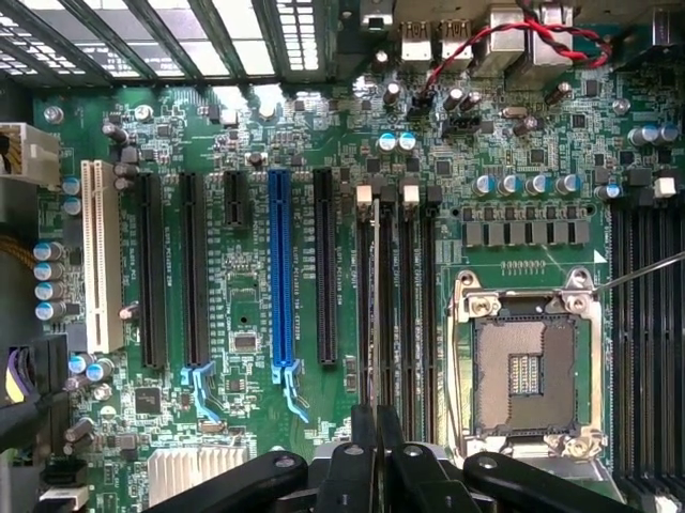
> how far away is the empty processor socket at (531,368) from the camera in this shot
In cm, please.
The empty processor socket at (531,368) is at a depth of 20.5 cm.
> how far away is pixel (510,335) from the camera in this shot
In cm, please.
Pixel (510,335) is at a depth of 20.3 cm.
> how far away is pixel (302,219) from the camera in this shot
In cm, please.
Pixel (302,219) is at a depth of 20.3 cm.
> how far away is pixel (48,78) from the camera in this shot
In cm, please.
Pixel (48,78) is at a depth of 18.8 cm.
> how far away is pixel (560,220) from the camera in this shot
In cm, please.
Pixel (560,220) is at a depth of 20.3 cm.
> how far away is pixel (76,423) from the camera in this shot
In cm, please.
Pixel (76,423) is at a depth of 20.0 cm.
